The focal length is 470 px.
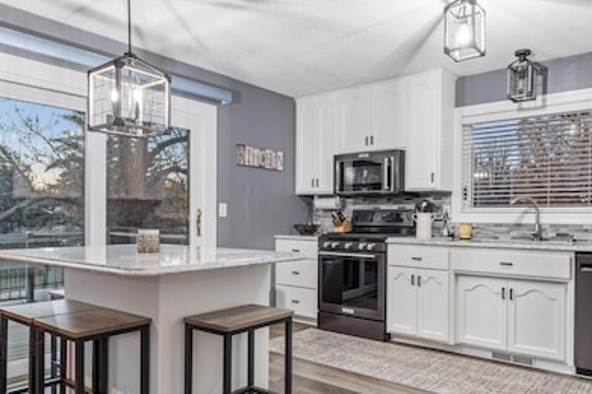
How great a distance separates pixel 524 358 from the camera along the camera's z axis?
10.4 ft

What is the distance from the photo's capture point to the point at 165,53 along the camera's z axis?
405 cm

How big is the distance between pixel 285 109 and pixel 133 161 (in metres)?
1.75

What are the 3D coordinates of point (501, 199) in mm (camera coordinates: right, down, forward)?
(1809, 20, 3950)

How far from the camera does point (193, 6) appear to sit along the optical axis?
314cm

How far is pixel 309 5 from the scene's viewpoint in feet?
9.81

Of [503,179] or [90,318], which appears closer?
[90,318]

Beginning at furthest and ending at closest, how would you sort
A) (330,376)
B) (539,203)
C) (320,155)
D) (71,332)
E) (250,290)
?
(320,155)
(539,203)
(330,376)
(250,290)
(71,332)

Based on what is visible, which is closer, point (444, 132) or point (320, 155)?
point (444, 132)

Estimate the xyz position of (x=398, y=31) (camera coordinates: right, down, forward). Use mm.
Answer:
(730, -1154, 3295)

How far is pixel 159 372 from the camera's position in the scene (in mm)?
2080

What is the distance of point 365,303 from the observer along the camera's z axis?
4070 millimetres

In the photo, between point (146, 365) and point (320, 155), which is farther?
point (320, 155)

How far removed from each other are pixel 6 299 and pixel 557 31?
13.4ft

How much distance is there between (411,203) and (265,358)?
2.46 metres

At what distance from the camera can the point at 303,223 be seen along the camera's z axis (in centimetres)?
532

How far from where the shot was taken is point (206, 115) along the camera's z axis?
4.45 m

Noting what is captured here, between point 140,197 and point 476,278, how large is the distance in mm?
2735

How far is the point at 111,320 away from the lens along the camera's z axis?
6.90 feet

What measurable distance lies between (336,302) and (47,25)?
2999 millimetres

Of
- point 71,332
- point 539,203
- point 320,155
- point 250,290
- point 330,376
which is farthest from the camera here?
point 320,155

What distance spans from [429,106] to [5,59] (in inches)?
121

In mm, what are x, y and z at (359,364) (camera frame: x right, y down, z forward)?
(462, 1199, 3315)
